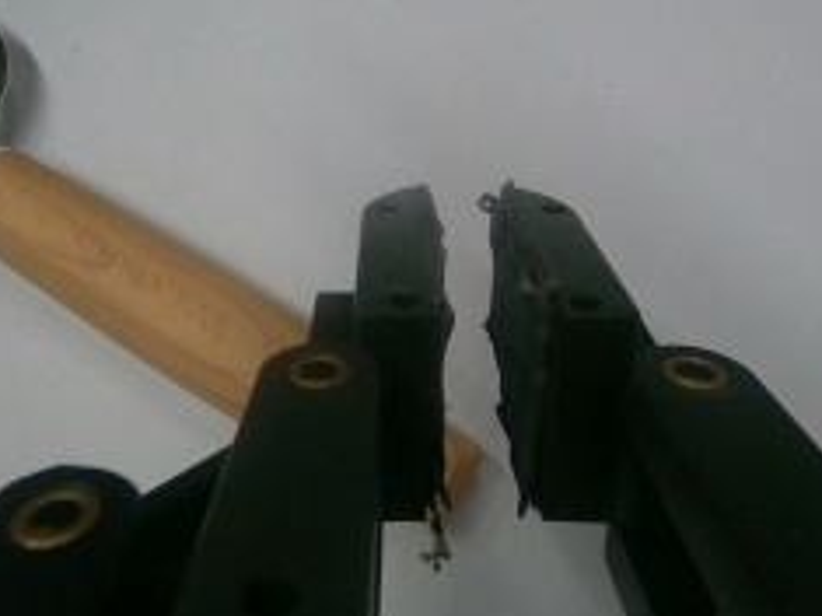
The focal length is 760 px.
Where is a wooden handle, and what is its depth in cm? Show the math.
Pixel: (173, 309)
Endpoints: (89, 321), (145, 228)
Size in pixels = √((145 − 89)² + (321 − 228)²) = 109 px
True size ≈ 2.1 cm
Distance from the camera = focal length × true size ÷ size in pixels = 760 × 2.1 ÷ 109 = 14.6 cm
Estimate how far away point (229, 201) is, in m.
0.18
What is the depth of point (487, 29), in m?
0.20
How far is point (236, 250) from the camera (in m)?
0.17
